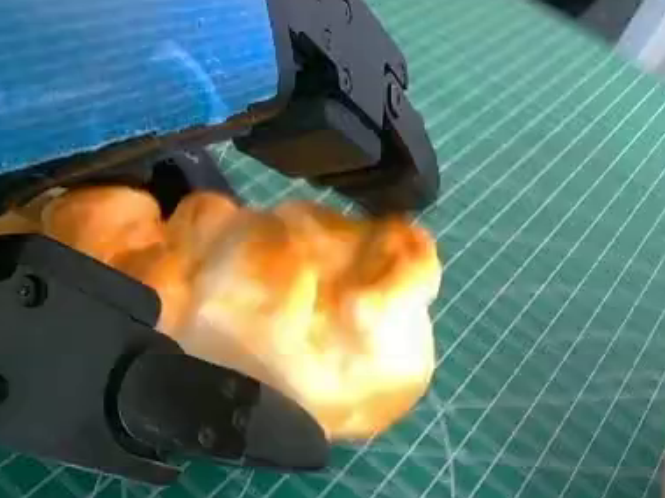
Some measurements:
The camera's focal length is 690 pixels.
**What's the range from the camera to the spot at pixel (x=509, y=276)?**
About 23.9 cm.

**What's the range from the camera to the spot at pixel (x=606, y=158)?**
About 31.2 cm.

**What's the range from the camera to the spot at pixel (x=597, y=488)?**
About 18.7 cm.

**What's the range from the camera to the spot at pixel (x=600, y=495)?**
About 18.5 cm.

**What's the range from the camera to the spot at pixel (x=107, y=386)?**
About 8.6 cm.

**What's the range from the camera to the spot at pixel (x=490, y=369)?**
About 20.7 cm.

